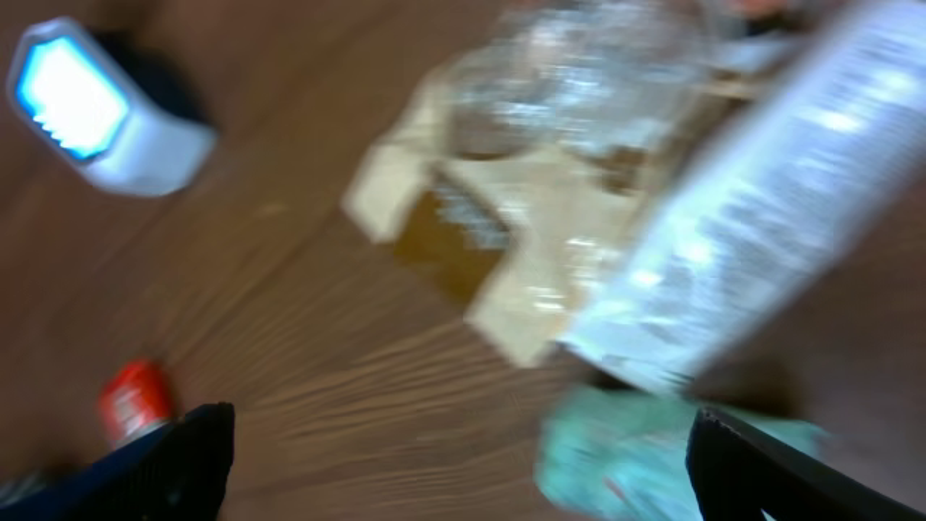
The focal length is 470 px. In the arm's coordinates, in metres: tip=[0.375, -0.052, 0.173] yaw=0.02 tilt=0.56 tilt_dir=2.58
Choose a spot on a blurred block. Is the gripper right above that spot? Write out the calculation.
Blurred block: pixel (100, 100)
Going straight down, the gripper lands at: (605, 294)
Gap right in the image ~ -0.381 m
Gap up in the image ~ 0.120 m
Image right, in the arm's axes = (cos(yaw), sin(yaw)) = (cos(0.02), sin(0.02)) = (1.000, 0.020)
Image up, in the arm's axes = (-sin(yaw), cos(yaw)) = (-0.020, 1.000)
Move = gap right * image right + gap up * image up = -0.381 * (1.000, 0.020) + 0.120 * (-0.020, 1.000) = (-0.383, 0.112) m
Goal = tip + move = (0.375, -0.052) + (-0.383, 0.112) = (-0.008, 0.060) m
Distance to move = sqrt((-0.383)**2 + 0.112**2) = 0.399 m
Lined up (within 0.02 m)? 0.399 >= 0.02, so no
